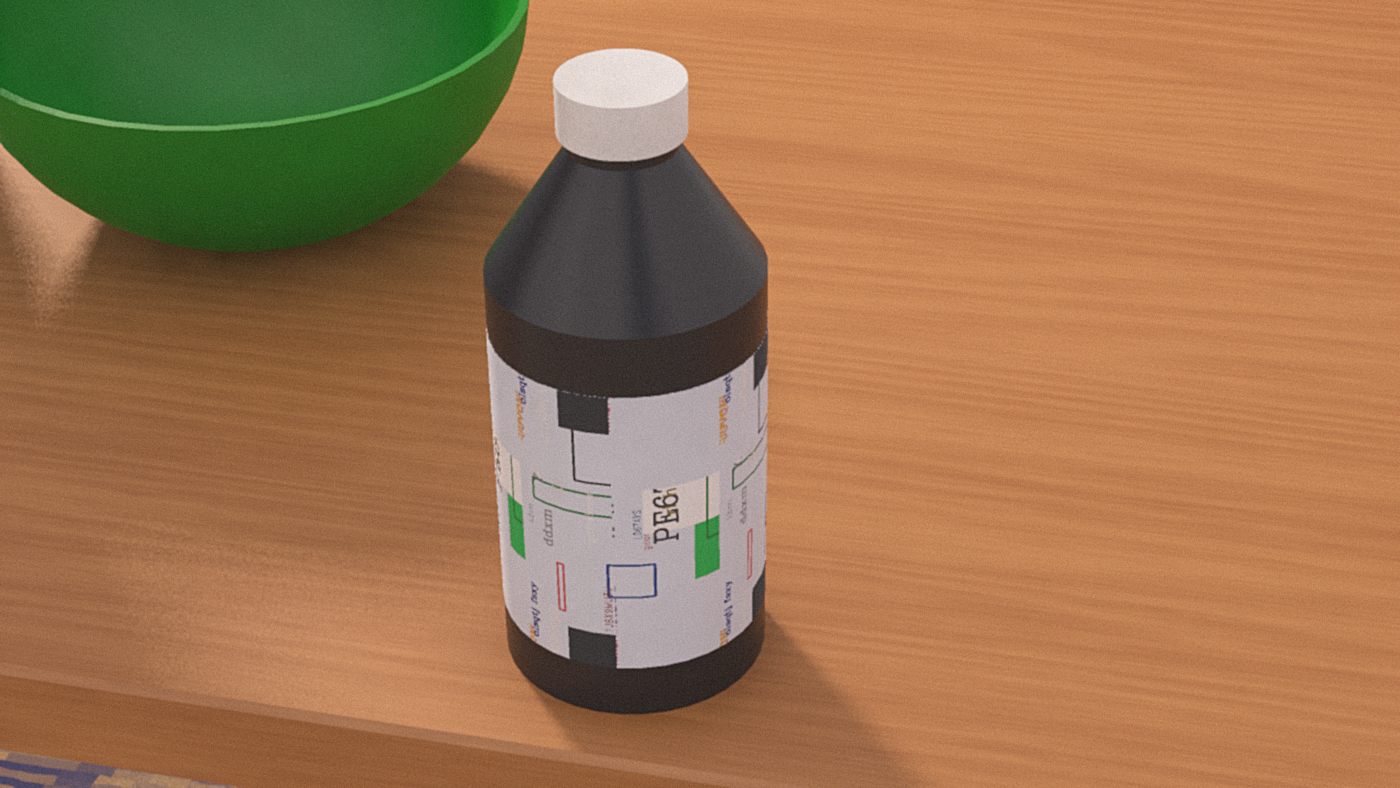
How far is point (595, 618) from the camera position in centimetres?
58.0

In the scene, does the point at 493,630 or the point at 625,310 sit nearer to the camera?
the point at 625,310

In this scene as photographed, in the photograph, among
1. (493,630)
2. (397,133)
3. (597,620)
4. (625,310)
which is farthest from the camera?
(397,133)

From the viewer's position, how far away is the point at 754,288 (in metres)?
0.55

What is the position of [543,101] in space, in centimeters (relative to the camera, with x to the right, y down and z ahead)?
(-5.7, -10.7, 87.8)

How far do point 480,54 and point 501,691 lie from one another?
0.760 ft

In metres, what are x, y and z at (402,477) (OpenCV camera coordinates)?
(-0.084, 0.024, 0.681)

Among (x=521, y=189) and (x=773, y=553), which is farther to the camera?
(x=521, y=189)

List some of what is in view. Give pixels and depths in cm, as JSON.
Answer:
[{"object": "bowl", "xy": [245, 84], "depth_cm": 86.3}]

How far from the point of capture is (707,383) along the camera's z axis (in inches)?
21.61

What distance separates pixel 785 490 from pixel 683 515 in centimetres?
11.3

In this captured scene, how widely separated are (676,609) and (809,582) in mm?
69

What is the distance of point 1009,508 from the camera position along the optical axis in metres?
0.67

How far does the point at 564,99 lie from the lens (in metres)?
0.53

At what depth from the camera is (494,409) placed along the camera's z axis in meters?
0.57

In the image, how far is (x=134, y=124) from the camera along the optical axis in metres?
0.71

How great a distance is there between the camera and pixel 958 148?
0.84 meters

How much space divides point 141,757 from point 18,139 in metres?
0.22
